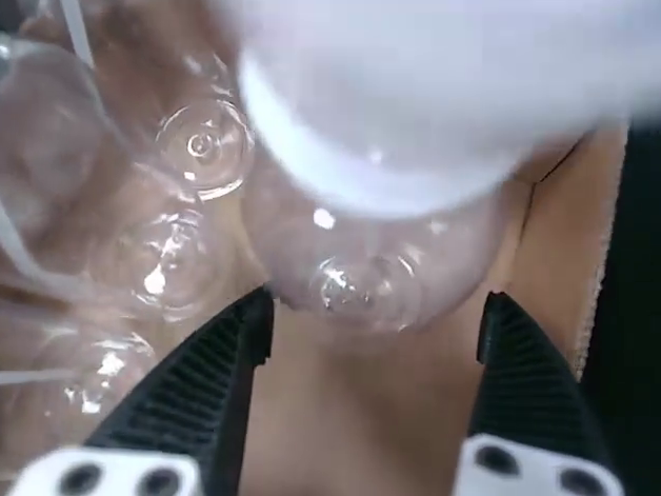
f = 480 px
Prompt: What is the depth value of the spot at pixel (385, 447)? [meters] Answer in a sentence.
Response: The spot at pixel (385, 447) appears at a camera distance of 0.144m.

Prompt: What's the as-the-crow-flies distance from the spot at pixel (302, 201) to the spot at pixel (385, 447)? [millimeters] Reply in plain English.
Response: Straight-line distance, the spot at pixel (302, 201) to the spot at pixel (385, 447): 83mm.

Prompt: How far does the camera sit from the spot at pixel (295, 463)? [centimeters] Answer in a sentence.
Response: Along the camera's viewing axis, the spot at pixel (295, 463) is 14.4cm out.

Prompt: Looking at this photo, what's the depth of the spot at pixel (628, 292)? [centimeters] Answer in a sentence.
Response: Measured from the camera, the spot at pixel (628, 292) is 15.0cm away.

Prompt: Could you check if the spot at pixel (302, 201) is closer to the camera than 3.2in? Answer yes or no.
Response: No

